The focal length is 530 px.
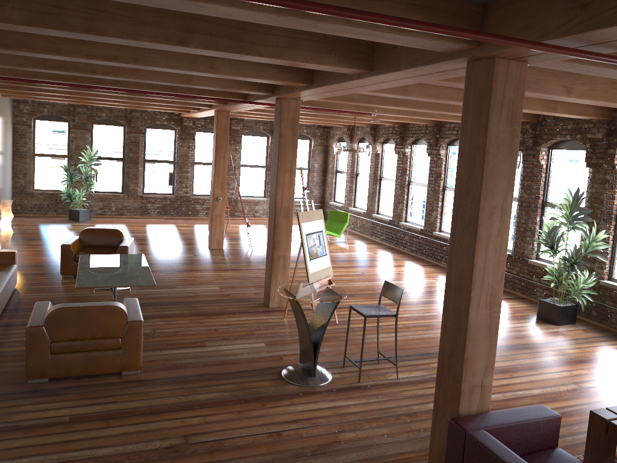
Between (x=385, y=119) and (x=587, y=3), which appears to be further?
(x=385, y=119)

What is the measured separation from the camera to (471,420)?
371 cm

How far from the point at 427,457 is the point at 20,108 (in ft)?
46.7

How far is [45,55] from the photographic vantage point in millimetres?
5205

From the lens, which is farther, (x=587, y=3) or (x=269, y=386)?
(x=269, y=386)

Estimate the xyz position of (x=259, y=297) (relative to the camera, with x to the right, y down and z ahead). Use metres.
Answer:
(-0.78, 1.44, 8.46)

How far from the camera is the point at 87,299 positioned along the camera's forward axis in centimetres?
774

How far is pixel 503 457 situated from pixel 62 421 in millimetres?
3456

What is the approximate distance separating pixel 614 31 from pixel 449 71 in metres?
1.66

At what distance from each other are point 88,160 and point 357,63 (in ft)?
38.7

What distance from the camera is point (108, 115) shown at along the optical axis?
15.3m

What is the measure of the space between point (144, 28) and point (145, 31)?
23mm

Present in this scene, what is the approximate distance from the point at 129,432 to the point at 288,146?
14.7ft

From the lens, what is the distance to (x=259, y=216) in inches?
685

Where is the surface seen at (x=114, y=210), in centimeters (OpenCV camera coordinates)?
(-572, 10, 1572)

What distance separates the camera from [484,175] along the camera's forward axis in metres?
3.63

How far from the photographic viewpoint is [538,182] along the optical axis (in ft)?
31.0

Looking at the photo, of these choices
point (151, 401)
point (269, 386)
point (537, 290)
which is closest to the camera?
point (151, 401)

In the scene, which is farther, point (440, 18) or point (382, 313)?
point (382, 313)

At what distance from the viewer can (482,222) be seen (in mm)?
3680

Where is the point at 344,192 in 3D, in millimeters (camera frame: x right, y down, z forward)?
(1136, -442, 16627)

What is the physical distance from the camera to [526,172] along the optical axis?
964cm

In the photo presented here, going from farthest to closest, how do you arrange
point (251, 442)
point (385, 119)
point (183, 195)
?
point (183, 195)
point (385, 119)
point (251, 442)
